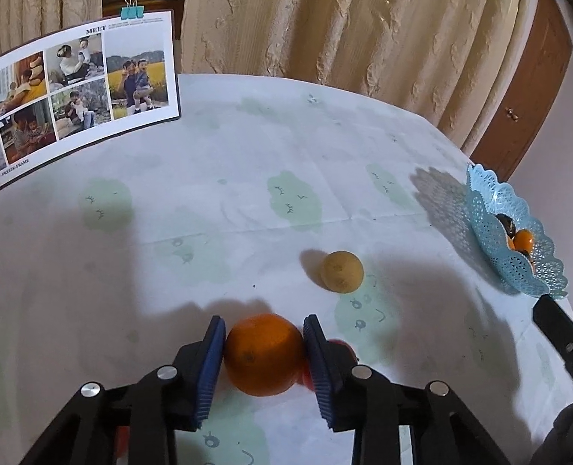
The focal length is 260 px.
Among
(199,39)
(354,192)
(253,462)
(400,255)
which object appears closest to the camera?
(253,462)

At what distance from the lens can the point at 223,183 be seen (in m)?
0.211

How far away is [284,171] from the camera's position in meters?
0.242

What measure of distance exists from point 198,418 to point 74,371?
3.66 inches

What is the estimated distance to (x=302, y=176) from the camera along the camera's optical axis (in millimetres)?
244

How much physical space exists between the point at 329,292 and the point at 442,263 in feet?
0.421

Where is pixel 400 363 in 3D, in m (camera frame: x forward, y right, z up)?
(0.141, 0.075, -0.081)

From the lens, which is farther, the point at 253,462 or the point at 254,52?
the point at 254,52

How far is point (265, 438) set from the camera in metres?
0.098

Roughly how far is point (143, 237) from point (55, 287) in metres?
0.071

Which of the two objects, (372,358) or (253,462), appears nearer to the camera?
(253,462)

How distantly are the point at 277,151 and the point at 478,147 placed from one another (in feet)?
5.411

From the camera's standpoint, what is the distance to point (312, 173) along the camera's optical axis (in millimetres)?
251

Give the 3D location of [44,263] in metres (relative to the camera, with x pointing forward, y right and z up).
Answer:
(0.122, -0.164, -0.017)

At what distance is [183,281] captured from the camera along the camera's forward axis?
0.476 feet

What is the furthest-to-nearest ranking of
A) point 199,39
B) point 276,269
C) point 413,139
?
point 199,39 → point 413,139 → point 276,269

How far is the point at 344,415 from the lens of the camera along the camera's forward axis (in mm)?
60

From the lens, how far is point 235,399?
108 mm

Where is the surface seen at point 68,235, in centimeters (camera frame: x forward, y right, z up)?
(14.1, -15.5, 0.2)

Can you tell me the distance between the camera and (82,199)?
0.542 ft

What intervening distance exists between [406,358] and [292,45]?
71.9cm

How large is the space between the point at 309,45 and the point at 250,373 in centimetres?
69.2

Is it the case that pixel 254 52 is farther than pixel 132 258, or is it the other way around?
pixel 254 52
